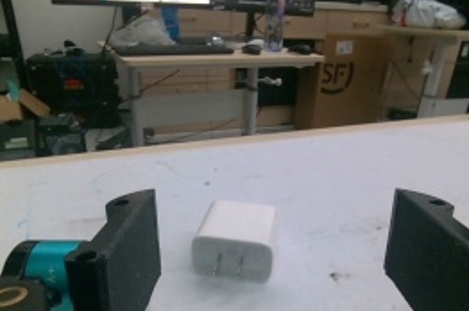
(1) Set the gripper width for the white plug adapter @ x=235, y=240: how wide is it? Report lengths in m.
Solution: Best guess: 0.044 m.
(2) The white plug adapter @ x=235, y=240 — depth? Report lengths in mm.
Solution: About 220 mm.
